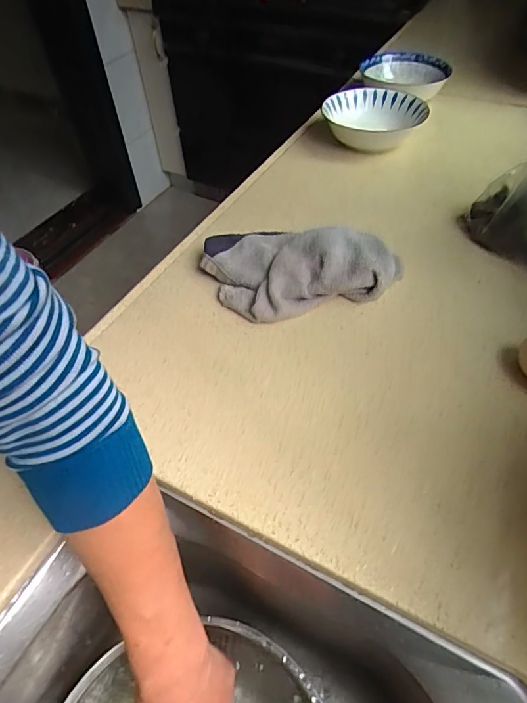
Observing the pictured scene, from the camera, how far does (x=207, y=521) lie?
1.239ft

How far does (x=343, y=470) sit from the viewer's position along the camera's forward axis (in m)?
0.377

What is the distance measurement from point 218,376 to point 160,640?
0.753 feet

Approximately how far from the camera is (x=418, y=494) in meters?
0.362

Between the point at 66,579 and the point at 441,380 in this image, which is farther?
the point at 441,380

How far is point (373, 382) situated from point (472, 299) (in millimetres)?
189

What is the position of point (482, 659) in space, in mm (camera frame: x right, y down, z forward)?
(153, 215, 301)

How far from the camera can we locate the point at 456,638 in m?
0.304

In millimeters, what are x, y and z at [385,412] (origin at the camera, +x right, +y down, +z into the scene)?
(116, 58, 409)

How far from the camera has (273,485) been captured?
1.225 ft

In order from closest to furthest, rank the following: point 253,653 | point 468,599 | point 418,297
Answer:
1. point 468,599
2. point 253,653
3. point 418,297

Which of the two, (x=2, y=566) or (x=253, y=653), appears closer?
(x=2, y=566)

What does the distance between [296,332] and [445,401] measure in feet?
0.548

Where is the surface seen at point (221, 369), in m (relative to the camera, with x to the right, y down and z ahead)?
(-0.044, 0.019, 0.451)

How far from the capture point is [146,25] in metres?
1.841

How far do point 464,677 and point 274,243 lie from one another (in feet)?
1.508

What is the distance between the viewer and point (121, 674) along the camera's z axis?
0.414m

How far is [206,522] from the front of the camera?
0.378m

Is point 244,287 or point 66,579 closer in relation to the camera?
point 66,579

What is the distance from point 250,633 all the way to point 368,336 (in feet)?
1.046

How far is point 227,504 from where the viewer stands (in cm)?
36.4

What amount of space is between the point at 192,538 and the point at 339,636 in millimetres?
154

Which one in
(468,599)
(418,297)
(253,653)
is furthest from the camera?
(418,297)
